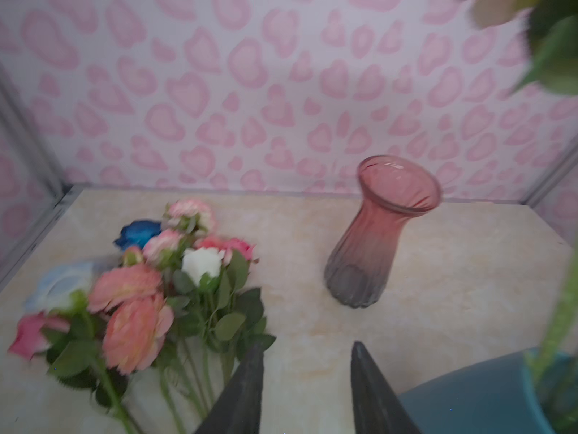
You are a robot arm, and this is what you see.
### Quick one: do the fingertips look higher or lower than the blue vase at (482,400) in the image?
Higher.

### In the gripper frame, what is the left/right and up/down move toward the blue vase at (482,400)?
Right by 12 cm; down by 8 cm.

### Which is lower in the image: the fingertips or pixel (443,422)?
Pixel (443,422).

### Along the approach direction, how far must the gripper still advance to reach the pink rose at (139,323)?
13 cm.

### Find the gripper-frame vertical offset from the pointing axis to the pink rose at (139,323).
Down by 12 cm.

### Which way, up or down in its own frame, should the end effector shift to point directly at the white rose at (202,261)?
Down.

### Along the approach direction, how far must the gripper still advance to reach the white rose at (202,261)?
21 cm.

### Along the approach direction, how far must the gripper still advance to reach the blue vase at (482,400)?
3 cm.

